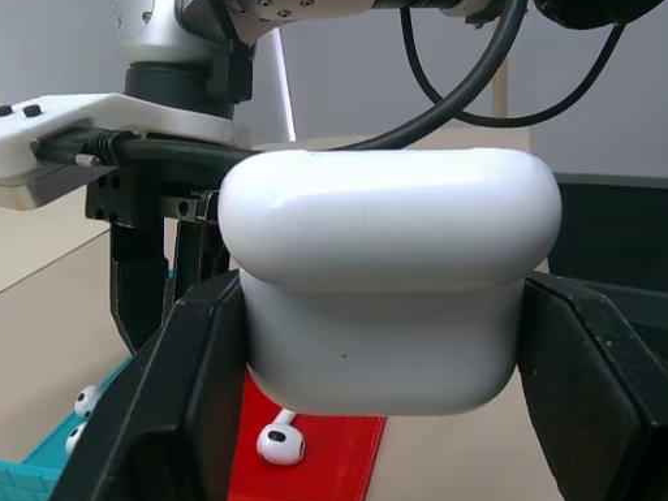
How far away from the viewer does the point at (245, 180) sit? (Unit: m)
0.073 metres
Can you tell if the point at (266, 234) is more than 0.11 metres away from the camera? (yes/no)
No
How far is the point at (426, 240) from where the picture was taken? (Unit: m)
0.071 metres
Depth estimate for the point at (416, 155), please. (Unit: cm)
7.5 centimetres
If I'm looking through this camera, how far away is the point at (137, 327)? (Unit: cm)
22.5 centimetres
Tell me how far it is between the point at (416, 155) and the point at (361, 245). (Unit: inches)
0.6 inches
